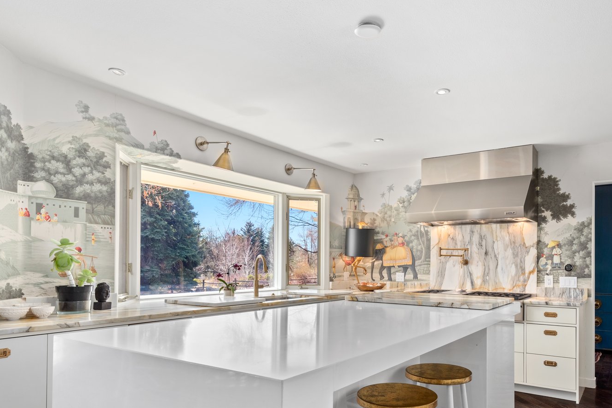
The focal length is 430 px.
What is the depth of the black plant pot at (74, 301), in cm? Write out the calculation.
Endpoints: (55, 289), (92, 289)
Real span ≈ 22.9 cm
Span in pixels = 92 - 55 = 37 px
Depth = focal length · real span / span in pixels = 430 · 22.9 / 37 = 266.1 cm
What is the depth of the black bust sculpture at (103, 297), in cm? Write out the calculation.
Endpoints: (102, 282), (102, 310)
Real span ≈ 18.5 cm
Span in pixels = 310 - 282 = 28 px
Depth = focal length · real span / span in pixels = 430 · 18.5 / 28 = 284.1 cm
